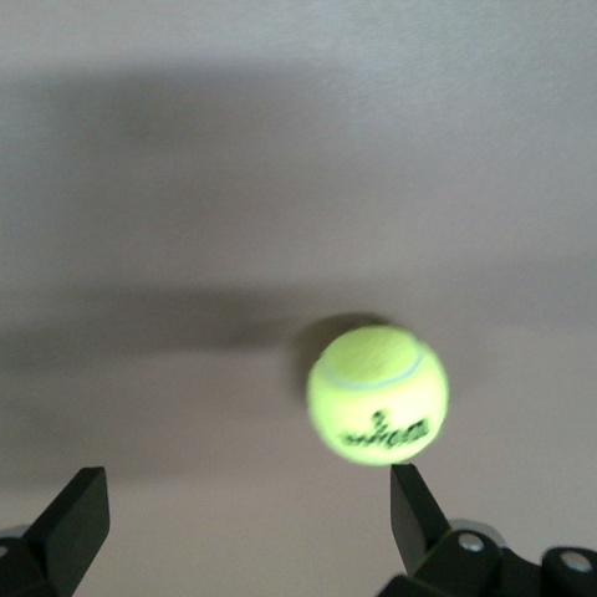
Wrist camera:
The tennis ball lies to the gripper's right.
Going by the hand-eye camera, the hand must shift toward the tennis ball up.
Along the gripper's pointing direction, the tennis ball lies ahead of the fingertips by 1.9 inches.
